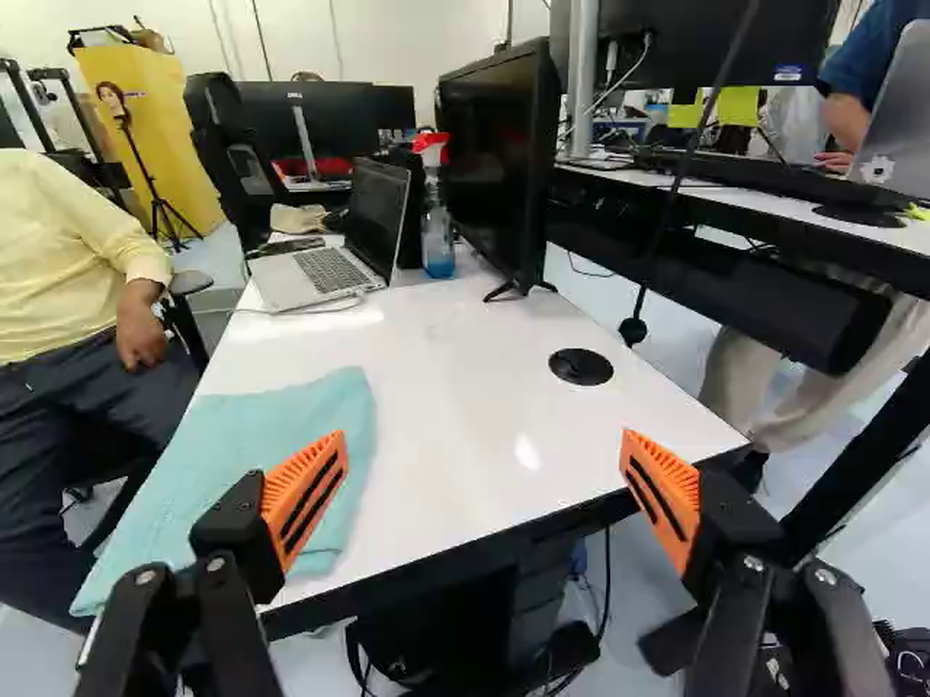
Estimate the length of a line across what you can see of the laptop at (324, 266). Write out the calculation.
Real size ≈ 33.3 cm
Edge pixels: (278, 311), (409, 187)
Size in the image = √((409 − 278)² + (311 − 187)²) = 180 px
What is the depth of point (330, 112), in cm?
184.0
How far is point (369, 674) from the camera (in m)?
0.78
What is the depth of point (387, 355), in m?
0.52
